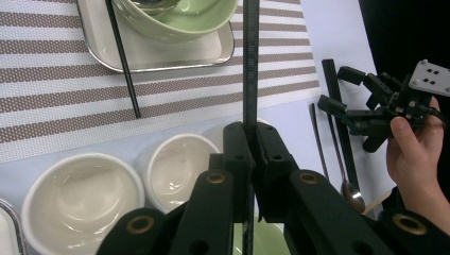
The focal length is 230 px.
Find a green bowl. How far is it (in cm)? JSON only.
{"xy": [197, 17], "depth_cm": 24.9}
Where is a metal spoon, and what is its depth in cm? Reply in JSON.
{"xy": [350, 192], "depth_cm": 35.8}
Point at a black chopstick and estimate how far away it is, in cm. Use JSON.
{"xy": [115, 26], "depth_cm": 19.9}
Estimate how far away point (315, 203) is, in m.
0.061
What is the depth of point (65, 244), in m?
0.154
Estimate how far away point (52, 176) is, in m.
0.134
